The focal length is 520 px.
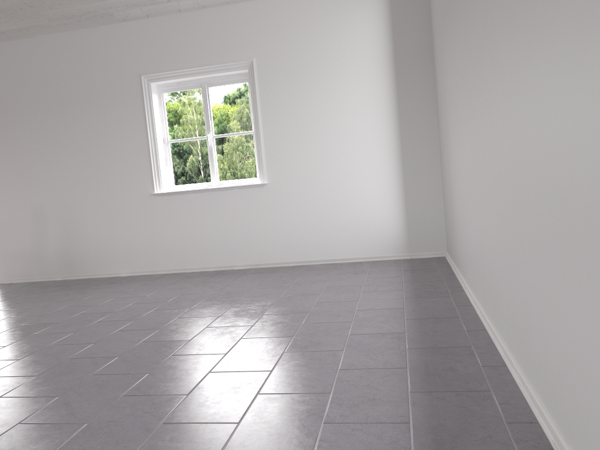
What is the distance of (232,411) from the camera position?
1986mm

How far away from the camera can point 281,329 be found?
9.92ft

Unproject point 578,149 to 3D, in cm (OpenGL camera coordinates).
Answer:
(64, 17, -119)

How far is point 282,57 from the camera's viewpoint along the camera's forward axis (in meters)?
5.09

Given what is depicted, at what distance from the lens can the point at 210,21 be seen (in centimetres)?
518

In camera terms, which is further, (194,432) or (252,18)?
(252,18)

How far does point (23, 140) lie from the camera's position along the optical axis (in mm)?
5696

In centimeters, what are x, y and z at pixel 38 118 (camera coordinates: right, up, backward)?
(-283, 115, -563)

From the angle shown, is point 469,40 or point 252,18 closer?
point 469,40

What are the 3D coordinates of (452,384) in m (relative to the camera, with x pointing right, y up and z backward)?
(0.60, -0.63, -2.05)

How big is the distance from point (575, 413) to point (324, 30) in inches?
172

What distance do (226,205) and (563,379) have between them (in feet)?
13.9

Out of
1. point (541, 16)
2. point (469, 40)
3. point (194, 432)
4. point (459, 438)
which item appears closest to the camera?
point (541, 16)

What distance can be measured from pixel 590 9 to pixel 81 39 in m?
5.47

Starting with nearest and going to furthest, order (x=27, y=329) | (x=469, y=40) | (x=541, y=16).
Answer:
(x=541, y=16), (x=469, y=40), (x=27, y=329)

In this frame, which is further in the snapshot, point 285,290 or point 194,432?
point 285,290

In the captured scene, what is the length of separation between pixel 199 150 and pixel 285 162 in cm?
101

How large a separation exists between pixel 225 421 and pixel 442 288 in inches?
86.7

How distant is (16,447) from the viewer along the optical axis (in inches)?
72.9

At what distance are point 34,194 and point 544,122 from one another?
18.4ft

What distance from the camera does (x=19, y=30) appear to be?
5.48 metres

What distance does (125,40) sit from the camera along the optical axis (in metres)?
5.36

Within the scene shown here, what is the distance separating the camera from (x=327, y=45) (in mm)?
4997
